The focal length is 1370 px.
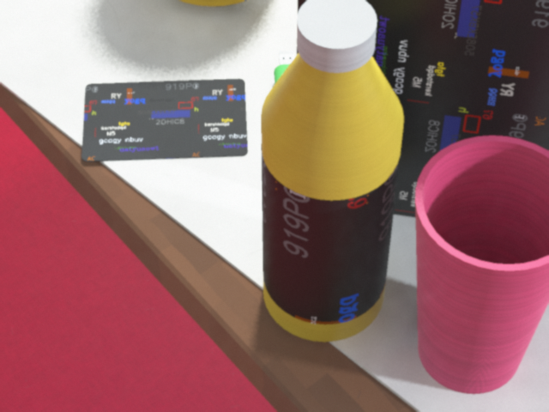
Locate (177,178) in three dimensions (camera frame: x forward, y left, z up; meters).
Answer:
(0.699, 0.049, 0.014)

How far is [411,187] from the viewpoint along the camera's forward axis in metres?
0.67

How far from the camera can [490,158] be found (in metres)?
0.57

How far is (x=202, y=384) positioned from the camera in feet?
5.30

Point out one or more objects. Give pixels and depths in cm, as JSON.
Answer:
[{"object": "bottle", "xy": [329, 176], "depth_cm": 54.2}]

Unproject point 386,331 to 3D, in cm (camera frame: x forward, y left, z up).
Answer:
(64.3, -5.3, -5.9)

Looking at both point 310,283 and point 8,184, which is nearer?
point 310,283

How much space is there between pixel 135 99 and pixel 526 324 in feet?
0.86

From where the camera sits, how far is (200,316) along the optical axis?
66.9 cm

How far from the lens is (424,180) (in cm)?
55.4

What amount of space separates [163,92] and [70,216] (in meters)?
1.06

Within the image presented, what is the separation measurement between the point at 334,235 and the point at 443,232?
0.183 feet

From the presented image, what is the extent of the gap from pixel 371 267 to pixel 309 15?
0.447 feet

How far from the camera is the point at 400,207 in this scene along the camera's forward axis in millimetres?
678

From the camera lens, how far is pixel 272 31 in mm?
763

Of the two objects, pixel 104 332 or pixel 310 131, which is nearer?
pixel 310 131

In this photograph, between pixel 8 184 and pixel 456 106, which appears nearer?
pixel 456 106

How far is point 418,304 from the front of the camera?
1.971 ft
